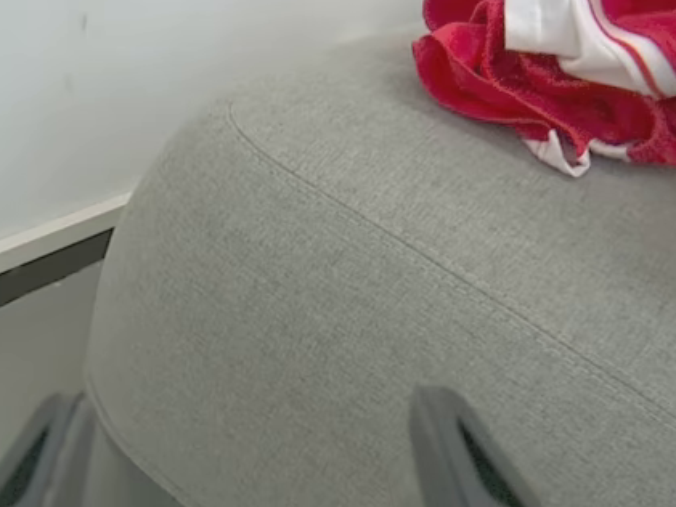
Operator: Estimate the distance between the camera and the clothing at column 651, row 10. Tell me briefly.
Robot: It's about 40.7 centimetres away.
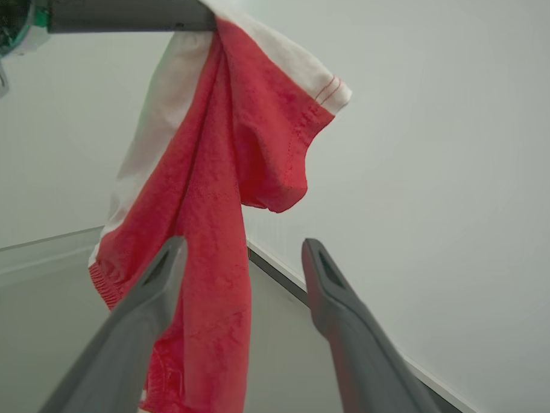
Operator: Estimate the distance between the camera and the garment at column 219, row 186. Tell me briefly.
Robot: It's about 15.5 centimetres away.
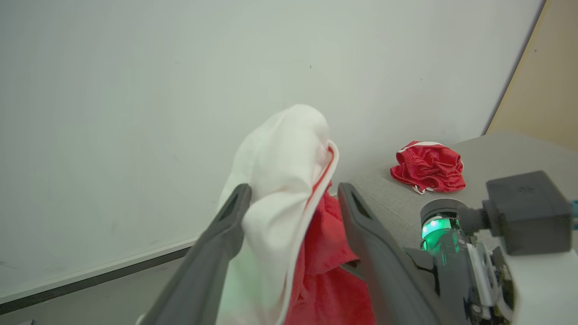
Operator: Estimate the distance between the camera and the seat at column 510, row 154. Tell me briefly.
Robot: It's about 71.7 centimetres away.
